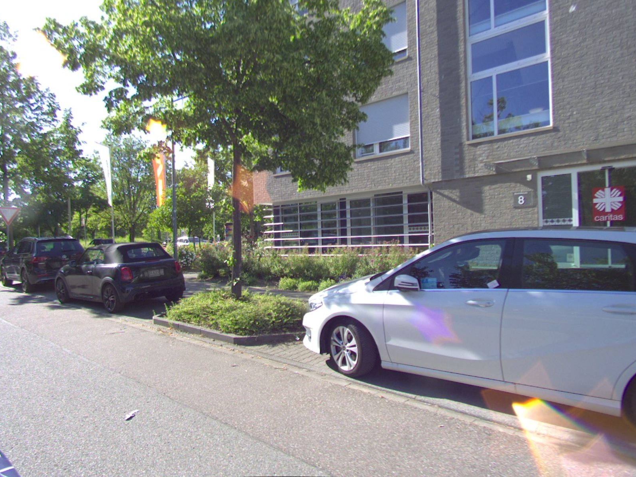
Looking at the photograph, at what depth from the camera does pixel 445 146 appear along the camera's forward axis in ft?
39.1

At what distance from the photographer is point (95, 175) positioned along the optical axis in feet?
135

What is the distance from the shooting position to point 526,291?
11.1 ft

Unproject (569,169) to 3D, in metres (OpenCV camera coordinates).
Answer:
(6.15, -1.65, 10.23)

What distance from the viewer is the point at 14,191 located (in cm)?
1509

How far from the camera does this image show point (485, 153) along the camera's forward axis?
11247 millimetres

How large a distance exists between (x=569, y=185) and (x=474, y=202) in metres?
2.21

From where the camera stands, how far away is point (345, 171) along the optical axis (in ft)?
19.9

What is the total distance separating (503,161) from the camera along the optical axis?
1100 centimetres

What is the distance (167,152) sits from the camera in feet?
23.3

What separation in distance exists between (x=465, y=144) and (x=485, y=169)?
925mm

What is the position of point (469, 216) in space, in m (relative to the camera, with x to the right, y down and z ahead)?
(4.26, -0.62, 11.60)

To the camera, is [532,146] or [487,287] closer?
[487,287]

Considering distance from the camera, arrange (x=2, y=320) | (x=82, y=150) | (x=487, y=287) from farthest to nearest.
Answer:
(x=82, y=150) → (x=2, y=320) → (x=487, y=287)

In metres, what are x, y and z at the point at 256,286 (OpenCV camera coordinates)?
(-1.75, 1.30, 11.02)

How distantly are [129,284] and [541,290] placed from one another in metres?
7.41

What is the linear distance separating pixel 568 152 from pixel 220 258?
32.8 ft

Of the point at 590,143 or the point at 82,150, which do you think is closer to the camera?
the point at 590,143

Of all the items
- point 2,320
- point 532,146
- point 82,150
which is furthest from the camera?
point 82,150

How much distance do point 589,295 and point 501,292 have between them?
596 millimetres

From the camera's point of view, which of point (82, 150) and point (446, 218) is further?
point (82, 150)

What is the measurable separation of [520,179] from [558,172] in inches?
32.3

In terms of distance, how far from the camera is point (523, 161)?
10725 millimetres
